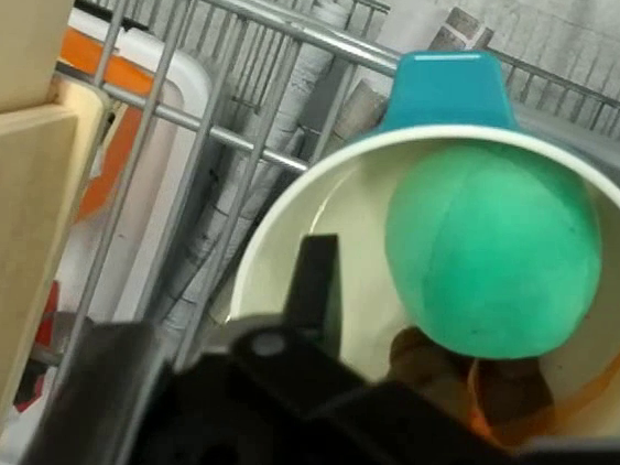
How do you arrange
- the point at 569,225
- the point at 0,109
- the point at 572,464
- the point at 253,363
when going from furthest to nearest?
1. the point at 0,109
2. the point at 569,225
3. the point at 253,363
4. the point at 572,464

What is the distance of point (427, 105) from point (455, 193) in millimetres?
26

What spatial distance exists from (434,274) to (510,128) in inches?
1.78

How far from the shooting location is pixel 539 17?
35.92 inches

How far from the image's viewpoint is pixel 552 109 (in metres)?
0.84

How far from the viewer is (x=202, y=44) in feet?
2.92

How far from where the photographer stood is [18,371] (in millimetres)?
312

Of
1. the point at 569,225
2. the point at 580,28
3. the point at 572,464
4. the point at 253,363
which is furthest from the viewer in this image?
the point at 580,28

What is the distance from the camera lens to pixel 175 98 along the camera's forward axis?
27.81 inches

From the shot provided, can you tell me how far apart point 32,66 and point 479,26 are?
57.5 cm

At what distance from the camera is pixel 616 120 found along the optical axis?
0.83 meters

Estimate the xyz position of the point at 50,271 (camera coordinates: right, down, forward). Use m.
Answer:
(-0.089, 0.013, 0.297)

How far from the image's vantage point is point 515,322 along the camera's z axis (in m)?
0.22

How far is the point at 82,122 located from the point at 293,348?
0.603 ft

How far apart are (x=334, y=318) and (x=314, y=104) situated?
0.72 meters

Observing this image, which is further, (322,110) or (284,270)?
(322,110)

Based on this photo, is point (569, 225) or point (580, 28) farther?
point (580, 28)

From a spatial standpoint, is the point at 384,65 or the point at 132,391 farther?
the point at 384,65

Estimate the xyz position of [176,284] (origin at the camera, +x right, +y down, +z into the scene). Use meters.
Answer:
(-0.137, 0.054, 0.878)

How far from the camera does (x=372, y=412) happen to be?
3.76 inches

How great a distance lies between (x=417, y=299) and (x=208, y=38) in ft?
2.38

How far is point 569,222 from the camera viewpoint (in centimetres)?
21.2

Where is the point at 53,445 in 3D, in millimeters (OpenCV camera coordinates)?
(-30, 25, 102)
